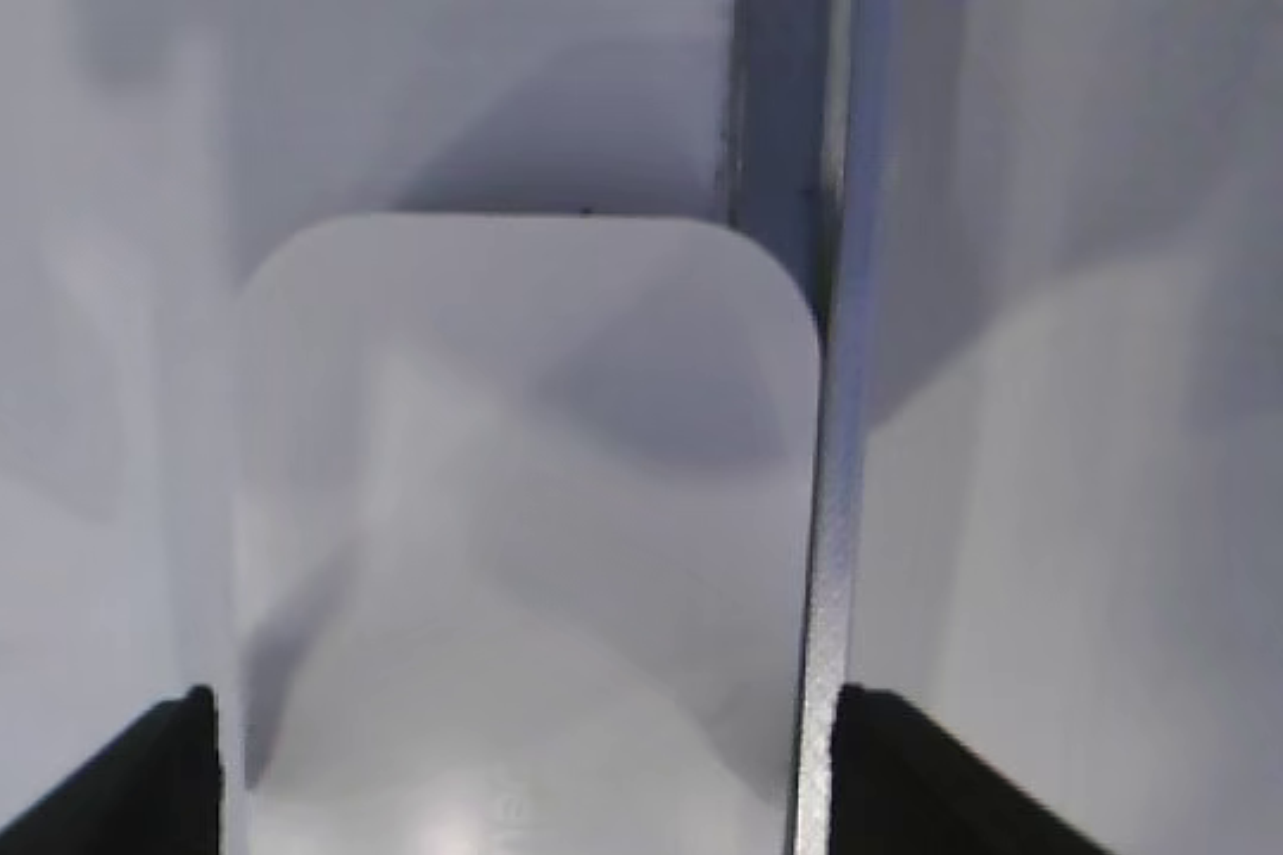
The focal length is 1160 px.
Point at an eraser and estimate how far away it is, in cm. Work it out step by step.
Position in the image: (523, 663)
Endpoints: (243, 676), (794, 676)
Apparent size = 794 - 243 = 551 px
Physical size ≈ 6.3 cm
Depth = focal length × physical size / apparent size = 1160 × 6.3 / 551 = 13.3 cm
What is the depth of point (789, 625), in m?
0.129
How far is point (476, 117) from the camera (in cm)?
14.7
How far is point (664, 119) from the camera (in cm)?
14.6
